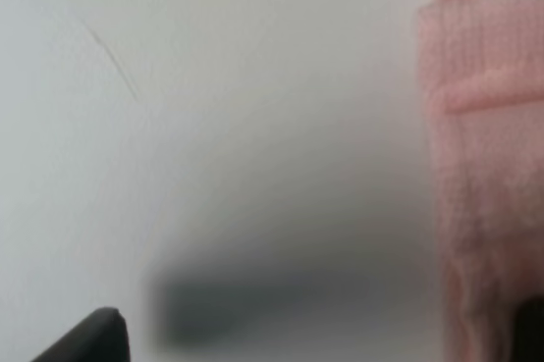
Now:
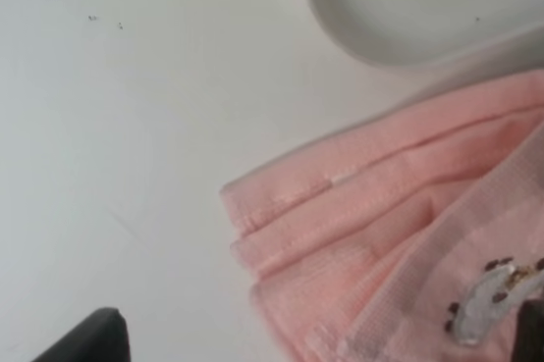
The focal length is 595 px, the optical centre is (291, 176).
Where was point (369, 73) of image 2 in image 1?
out of view
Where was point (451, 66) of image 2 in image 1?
out of view
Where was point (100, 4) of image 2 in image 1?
out of view
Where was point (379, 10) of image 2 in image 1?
out of view
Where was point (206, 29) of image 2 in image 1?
out of view
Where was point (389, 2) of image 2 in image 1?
out of view
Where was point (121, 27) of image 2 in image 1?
out of view
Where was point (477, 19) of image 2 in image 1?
out of view
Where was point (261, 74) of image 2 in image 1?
out of view
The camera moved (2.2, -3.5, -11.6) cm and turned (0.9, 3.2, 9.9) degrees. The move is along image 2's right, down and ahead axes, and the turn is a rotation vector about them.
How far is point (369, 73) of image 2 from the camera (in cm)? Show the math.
Same point in image 1: out of view, so can't triangulate
Depth by eye ≈ 19.9 cm
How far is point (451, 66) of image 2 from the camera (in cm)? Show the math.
Same point in image 1: out of view, so can't triangulate
Depth by eye ≈ 19.9 cm
